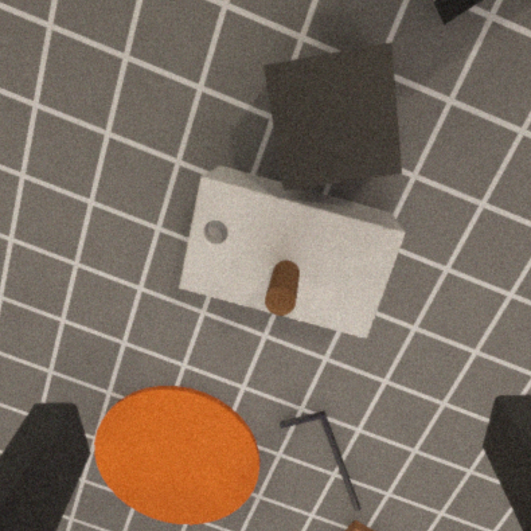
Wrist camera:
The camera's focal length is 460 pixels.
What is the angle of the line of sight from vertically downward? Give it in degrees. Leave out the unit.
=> 20
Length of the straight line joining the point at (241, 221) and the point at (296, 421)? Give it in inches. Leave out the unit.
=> 5.1
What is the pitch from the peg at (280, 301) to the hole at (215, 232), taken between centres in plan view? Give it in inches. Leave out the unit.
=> 1.3
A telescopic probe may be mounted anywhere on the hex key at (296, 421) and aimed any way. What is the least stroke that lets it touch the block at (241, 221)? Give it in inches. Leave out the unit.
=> 2.6
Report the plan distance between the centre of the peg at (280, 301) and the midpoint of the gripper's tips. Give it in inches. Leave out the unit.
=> 0.4
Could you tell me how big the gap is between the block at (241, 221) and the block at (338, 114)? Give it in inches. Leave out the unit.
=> 0.2
